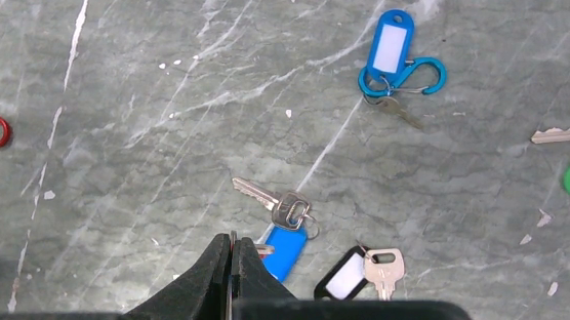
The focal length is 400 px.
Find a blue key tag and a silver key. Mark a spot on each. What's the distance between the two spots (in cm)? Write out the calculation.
Blue key tag: at (396, 29), depth ≈ 24.5 cm
Silver key: at (383, 275), depth ≈ 24.5 cm
Difference in the image plane ≈ 15.0 cm
Depth difference = 24.5 - 24.5 = 0.0 cm
Total distance = √(difference in the image plane² + depth difference²) = √(15.0² + 0.0²) = 15.0 cm
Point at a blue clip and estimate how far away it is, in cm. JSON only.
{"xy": [422, 61], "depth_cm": 24.4}
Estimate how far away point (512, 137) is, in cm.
23.9
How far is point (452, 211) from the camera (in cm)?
24.3
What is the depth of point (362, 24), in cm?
25.5
